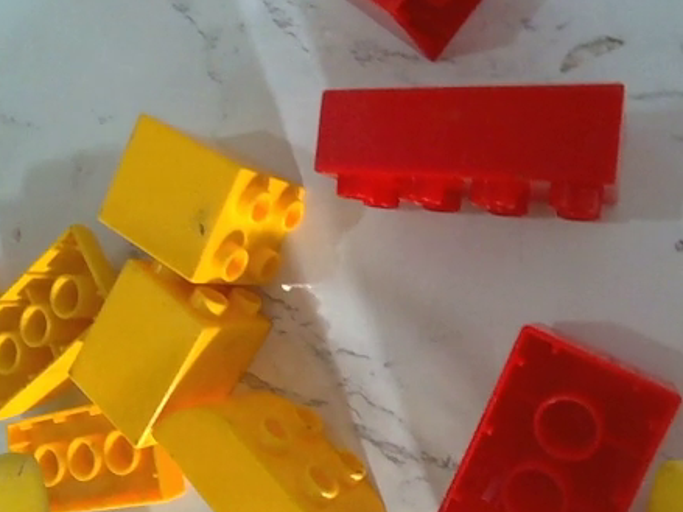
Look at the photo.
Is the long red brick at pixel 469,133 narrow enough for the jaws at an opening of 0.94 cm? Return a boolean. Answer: False
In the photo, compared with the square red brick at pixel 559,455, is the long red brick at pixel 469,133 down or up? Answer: up
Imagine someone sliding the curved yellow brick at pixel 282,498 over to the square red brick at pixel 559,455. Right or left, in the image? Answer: right
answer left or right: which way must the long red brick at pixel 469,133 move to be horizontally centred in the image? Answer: left
